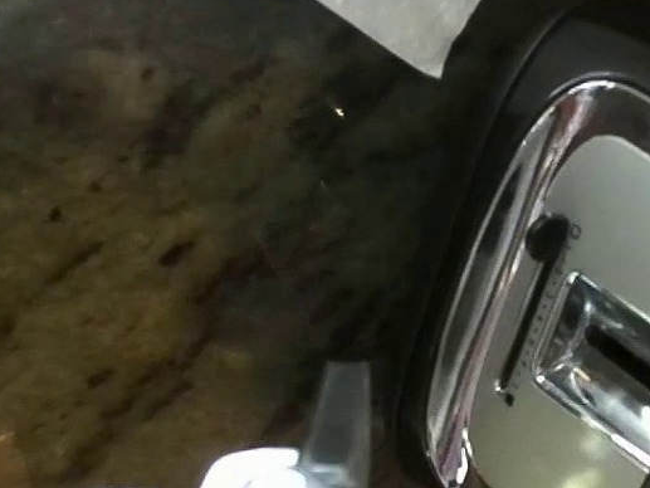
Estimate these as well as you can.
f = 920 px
| camera range to the surface at (x=15, y=424) | 263 millimetres |
| the surface at (x=503, y=360) depth | 256 millimetres |
| the surface at (x=170, y=223) camera range | 256 millimetres |
| depth reading for the surface at (x=619, y=171) | 226 millimetres |
